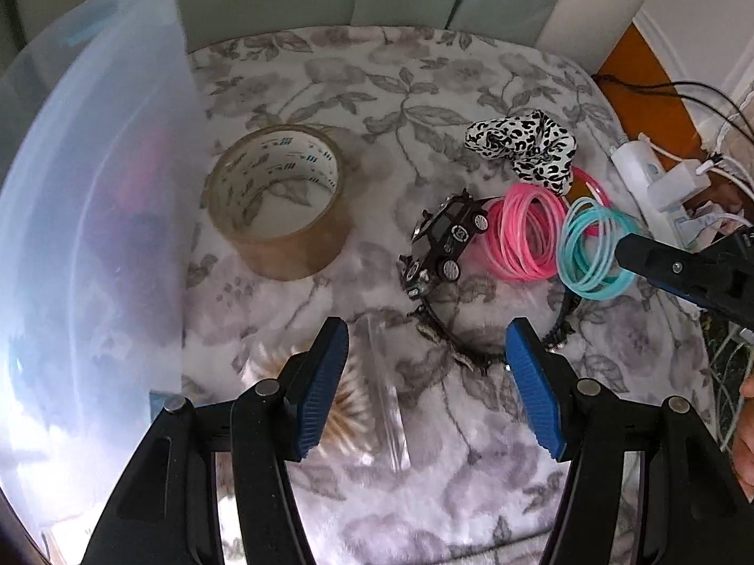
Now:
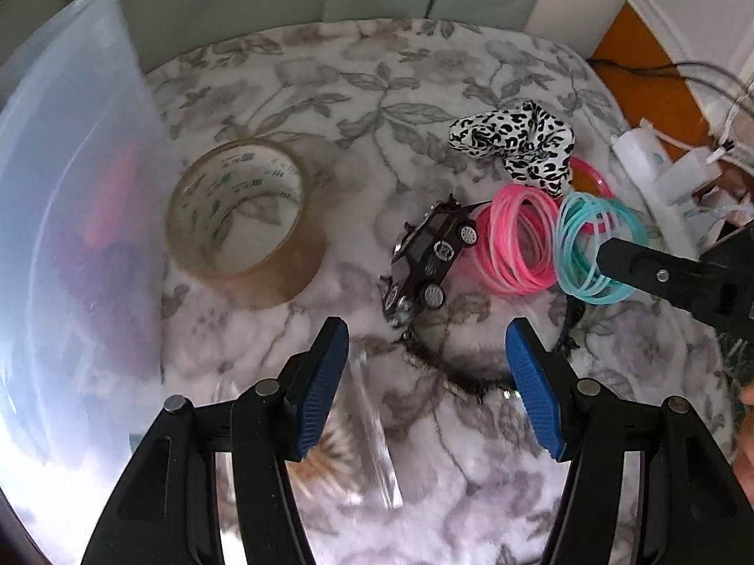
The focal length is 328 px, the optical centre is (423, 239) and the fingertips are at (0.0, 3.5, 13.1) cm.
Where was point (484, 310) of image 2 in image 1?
[490, 291]
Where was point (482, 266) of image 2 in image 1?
[492, 253]
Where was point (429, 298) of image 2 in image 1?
[447, 271]
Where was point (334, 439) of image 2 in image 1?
[353, 398]
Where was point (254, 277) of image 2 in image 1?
[283, 251]
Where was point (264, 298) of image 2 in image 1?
[291, 271]
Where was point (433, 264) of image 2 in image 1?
[450, 243]
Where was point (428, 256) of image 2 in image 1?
[447, 237]
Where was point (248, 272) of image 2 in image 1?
[277, 247]
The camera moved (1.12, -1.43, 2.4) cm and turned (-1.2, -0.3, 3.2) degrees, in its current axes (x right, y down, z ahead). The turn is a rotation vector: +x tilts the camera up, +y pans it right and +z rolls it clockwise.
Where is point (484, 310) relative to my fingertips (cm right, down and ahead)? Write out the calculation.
In image 1: (490, 291)
Lens distortion: small
Corrected for the turn = (490, 291) rotated by (1.2, 0.3, -3.2) degrees = (494, 280)
Parallax in y = 280 − 310 = -30 px
Pixels from centre = 280 − 239 = 41 px
Depth = (focal length × move down − pixels from centre × move ahead) ÷ parallax = (328 × (-1.43) − 41 × 2.4) ÷ (-30) = (-469.04 − 98.4) ÷ (-30) = -567.44 ÷ (-30) = 18.9 cm
Right of the camera = (x − centre x) × depth ÷ focal length = (484 − 423) × 18.9 ÷ 328 = 3.5 cm
Down from the camera = (y − centre y) × depth ÷ focal length = (310 − 239) × 18.9 ÷ 328 = 4.1 cm
Offset = (right, down, depth) − fingertips = (3.5, 4.1, 18.9) − (0.0, 3.5, 13.1) = (3.5, 0.6, 5.8) cm
Would closing now pinch that exact spot? no
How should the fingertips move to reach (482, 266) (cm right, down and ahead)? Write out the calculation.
In image 1: (492, 253)
Lens distortion: small
Corrected for the turn = (492, 253) rotated by (1.2, 0.3, -3.2) degrees = (494, 242)
Parallax in y = 242 − 266 = -24 px
Pixels from centre = 242 − 239 = 3 px
Depth = (focal length × move down − pixels from centre × move ahead) ÷ parallax = (328 × (-1.43) − 3 × 2.4) ÷ (-24) = (-469.04 − 7.2) ÷ (-24) = -476.24 ÷ (-24) = 19.8 cm
Right of the camera = (x − centre x) × depth ÷ focal length = (482 − 423) × 19.8 ÷ 328 = 3.6 cm
Down from the camera = (y − centre y) × depth ÷ focal length = (266 − 239) × 19.8 ÷ 328 = 1.6 cm
Offset = (right, down, depth) − fingertips = (3.6, 1.6, 19.8) − (0.0, 3.5, 13.1) = (3.6, -1.9, 6.7) cm
Would closing now pinch that exact spot? no
